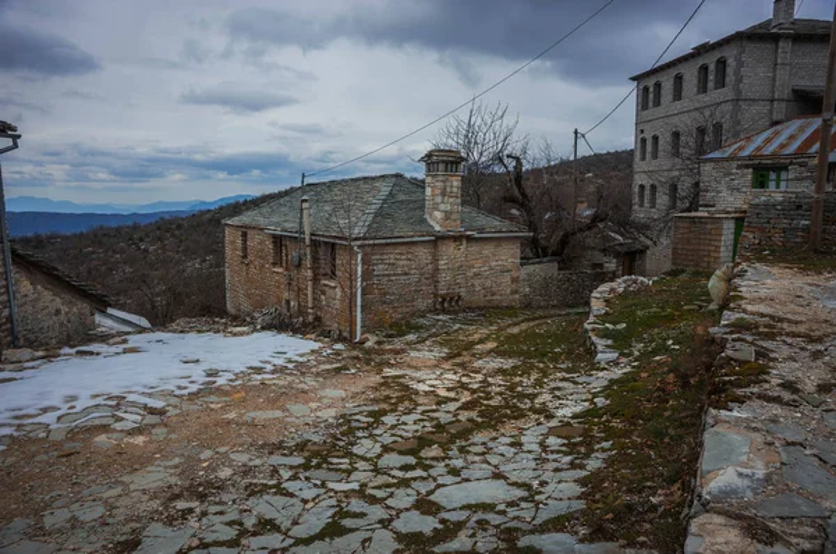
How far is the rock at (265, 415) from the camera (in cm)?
541.8
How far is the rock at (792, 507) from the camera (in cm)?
238.7
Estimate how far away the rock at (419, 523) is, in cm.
335.7
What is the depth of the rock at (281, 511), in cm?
358.0
